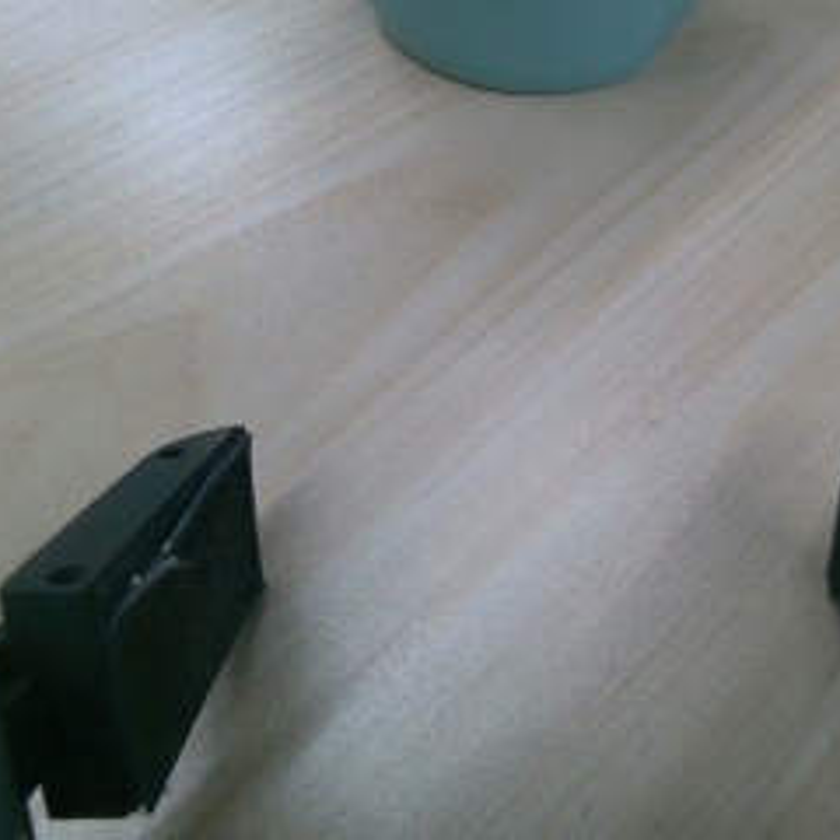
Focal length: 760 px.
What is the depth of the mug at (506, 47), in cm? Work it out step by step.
Actual size ≈ 5.1 cm
Edge pixels: (400, 47), (659, 47)
Apparent size = 659 - 400 = 259 px
Depth = focal length · actual size / apparent size = 760 · 5.1 / 259 = 15.0 cm
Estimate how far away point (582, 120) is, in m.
0.15
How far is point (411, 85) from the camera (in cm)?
15.2
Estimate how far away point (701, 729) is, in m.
0.10
